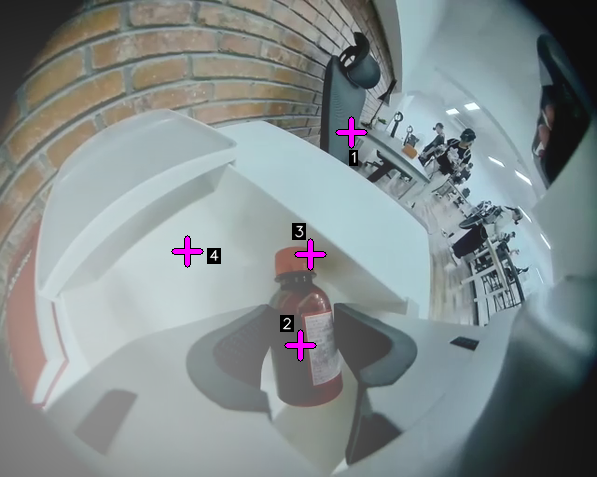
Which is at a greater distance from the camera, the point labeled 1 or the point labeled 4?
The point labeled 1, it's more distant.
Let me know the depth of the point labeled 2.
86mm from the camera.
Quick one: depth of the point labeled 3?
The camera is 109mm from the point labeled 3.
